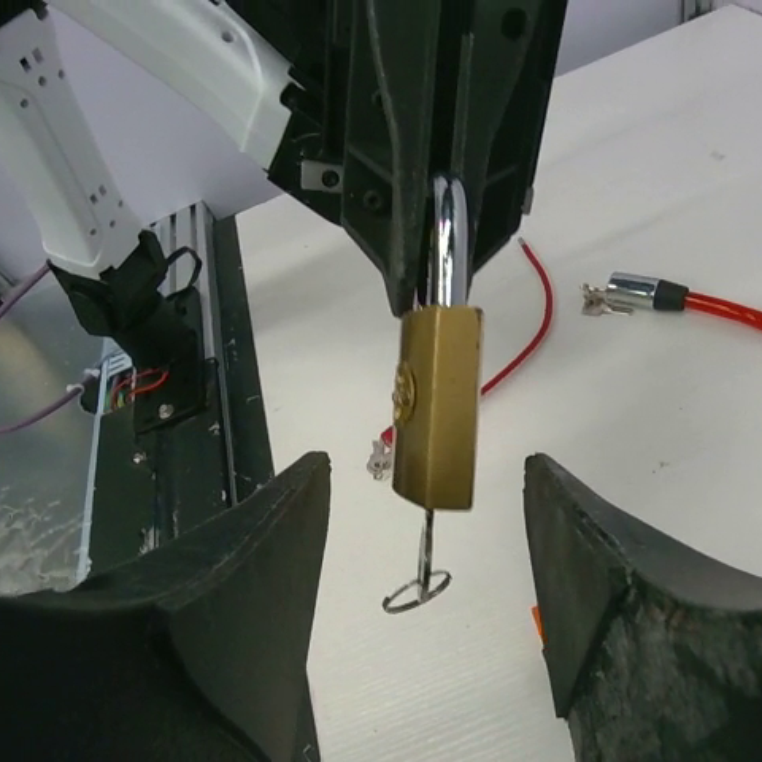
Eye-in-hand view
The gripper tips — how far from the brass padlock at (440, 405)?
Approx. 35 mm.
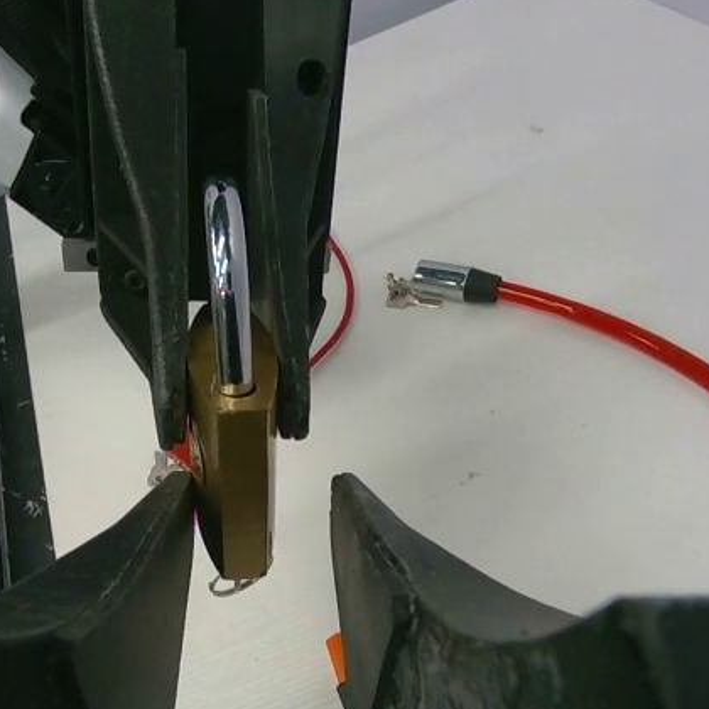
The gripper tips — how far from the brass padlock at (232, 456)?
Approx. 35 mm.
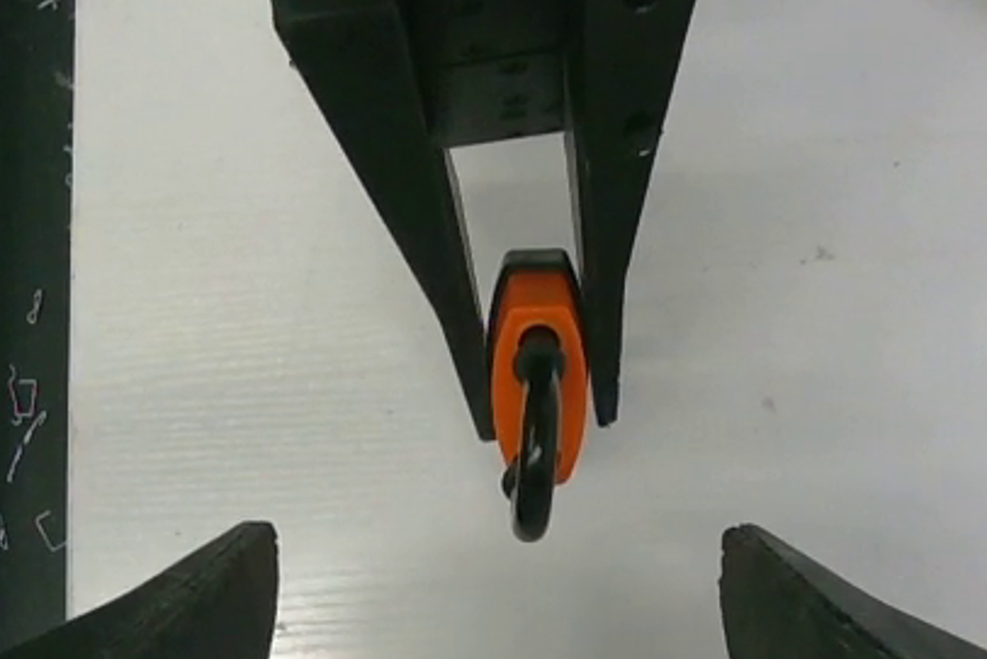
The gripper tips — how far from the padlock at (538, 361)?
Approx. 52 mm.
